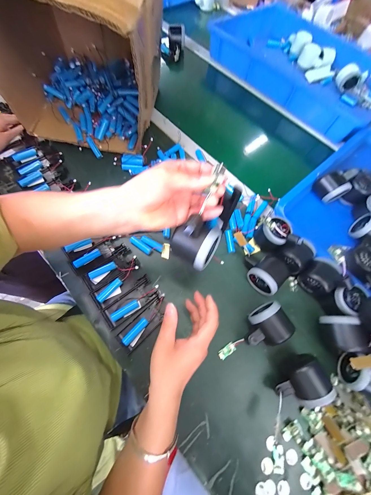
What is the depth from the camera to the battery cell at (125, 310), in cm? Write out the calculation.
Edge pixels: (110, 320), (139, 302)
Physical size across the line of sight ≈ 6.0 cm
Size in pixels = √((139 - 110)² + (320 - 302)²) = 34 px
Focal length ≈ 190 px
Distance = focal length · physical size / size in pixels = 190 · 6.0 / 34 = 33.5 cm
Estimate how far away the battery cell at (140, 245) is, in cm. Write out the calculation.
Edge pixels: (130, 237), (151, 253)
Physical size across the line of sight ≈ 5.5 cm
Size in pixels = √((151 - 130)² + (253 - 237)²) = 26 px
Distance = focal length · physical size / size in pixels = 190 · 5.5 / 26 = 40.2 cm
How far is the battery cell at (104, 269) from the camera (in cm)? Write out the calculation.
Edge pixels: (88, 277), (115, 264)
Physical size across the line of sight ≈ 5.7 cm
Size in pixels = √((115 - 88)² + (277 - 264)²) = 30 px
Distance = focal length · physical size / size in pixels = 190 · 5.7 / 30 = 36.1 cm
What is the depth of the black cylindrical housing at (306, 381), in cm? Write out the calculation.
Edge pixels: (275, 390), (335, 390)
Physical size across the line of sight ≈ 9.4 cm
Size in pixels = 335 - 275 = 60 px
Distance = focal length · physical size / size in pixels = 190 · 9.4 / 60 = 29.8 cm
